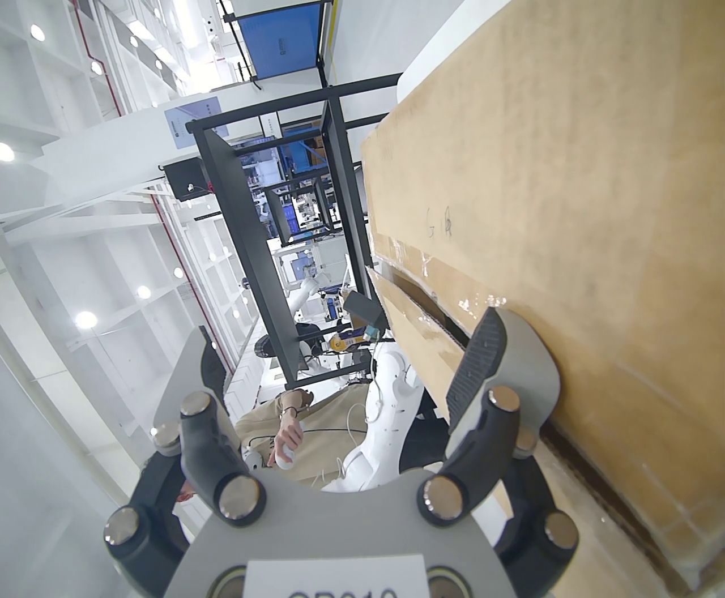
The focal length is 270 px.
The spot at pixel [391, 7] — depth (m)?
1.583 meters.
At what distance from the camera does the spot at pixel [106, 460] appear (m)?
Depth: 3.319 meters.
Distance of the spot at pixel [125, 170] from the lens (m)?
Roughly 3.182 meters from the viewpoint.
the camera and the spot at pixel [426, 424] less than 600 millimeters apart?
No
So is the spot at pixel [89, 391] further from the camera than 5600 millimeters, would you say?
No
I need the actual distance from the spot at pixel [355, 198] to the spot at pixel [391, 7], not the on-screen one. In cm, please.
~181.1 centimeters
